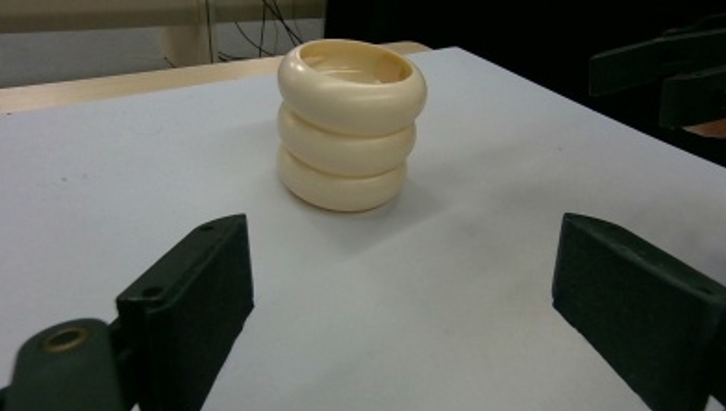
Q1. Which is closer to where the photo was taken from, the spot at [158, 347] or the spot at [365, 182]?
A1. The spot at [158, 347]

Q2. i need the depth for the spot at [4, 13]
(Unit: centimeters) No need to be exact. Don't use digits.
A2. One hundred twenty-six centimetres

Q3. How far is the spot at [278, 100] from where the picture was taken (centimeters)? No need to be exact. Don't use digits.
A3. Forty-four centimetres

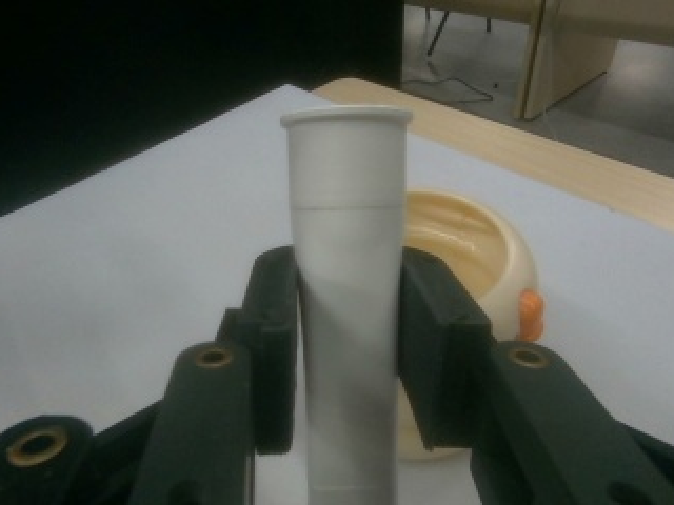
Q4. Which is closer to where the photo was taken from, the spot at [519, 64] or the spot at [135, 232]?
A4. The spot at [135, 232]

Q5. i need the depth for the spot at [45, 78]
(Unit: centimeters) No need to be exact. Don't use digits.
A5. Forty-seven centimetres

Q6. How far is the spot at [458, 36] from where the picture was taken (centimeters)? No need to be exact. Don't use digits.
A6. Two hundred sixty-two centimetres

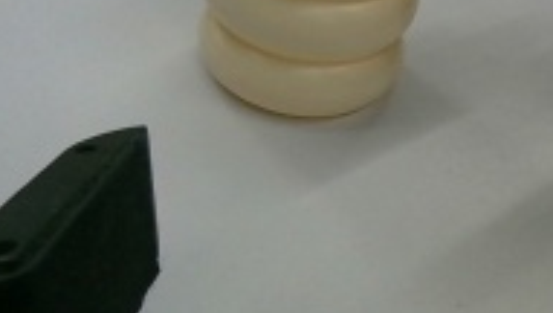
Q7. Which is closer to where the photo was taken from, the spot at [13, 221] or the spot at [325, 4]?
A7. The spot at [13, 221]

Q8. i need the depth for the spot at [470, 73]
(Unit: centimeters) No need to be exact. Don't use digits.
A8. Thirty-five centimetres

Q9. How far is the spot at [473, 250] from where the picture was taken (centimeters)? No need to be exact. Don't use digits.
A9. Twenty-six centimetres

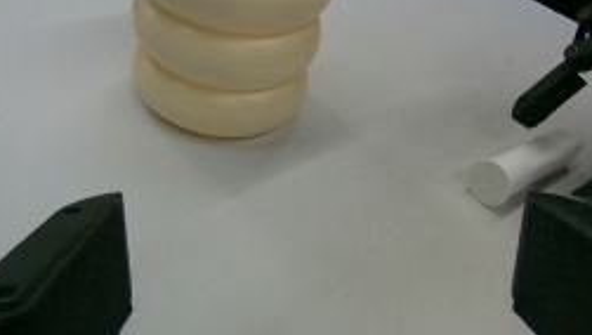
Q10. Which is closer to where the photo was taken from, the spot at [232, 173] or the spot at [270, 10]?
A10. The spot at [270, 10]

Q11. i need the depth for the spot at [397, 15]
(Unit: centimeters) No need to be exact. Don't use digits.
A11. Forty-eight centimetres

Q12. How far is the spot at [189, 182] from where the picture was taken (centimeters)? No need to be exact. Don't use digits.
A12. Twenty-seven centimetres

